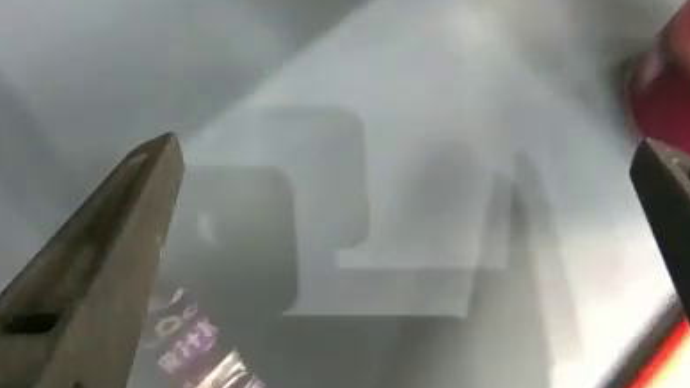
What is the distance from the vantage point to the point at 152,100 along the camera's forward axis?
7.70 inches

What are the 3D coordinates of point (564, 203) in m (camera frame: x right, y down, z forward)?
(0.068, 0.003, 0.180)

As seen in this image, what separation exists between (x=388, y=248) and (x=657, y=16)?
131 mm

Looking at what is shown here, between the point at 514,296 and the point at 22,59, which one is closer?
the point at 514,296

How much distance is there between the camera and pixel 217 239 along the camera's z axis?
0.583 feet

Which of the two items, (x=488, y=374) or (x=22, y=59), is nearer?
(x=488, y=374)

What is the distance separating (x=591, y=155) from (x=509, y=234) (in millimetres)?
39

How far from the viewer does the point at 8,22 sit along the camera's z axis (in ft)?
0.683

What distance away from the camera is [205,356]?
0.165 m

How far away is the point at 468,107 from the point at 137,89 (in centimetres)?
11.0

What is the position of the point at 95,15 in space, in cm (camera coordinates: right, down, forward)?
(-8.8, -6.3, 20.9)

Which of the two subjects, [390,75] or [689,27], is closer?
[689,27]

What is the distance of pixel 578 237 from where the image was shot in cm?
17.6

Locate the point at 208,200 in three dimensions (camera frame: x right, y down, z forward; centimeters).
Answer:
(-4.2, 0.2, 18.2)

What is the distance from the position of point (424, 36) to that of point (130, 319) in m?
0.143

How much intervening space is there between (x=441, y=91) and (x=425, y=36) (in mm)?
23

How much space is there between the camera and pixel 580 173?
7.24 inches

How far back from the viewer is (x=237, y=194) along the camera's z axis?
0.600 feet

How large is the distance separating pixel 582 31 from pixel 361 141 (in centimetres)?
9.0

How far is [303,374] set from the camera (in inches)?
6.42

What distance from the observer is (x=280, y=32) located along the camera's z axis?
20.5 centimetres
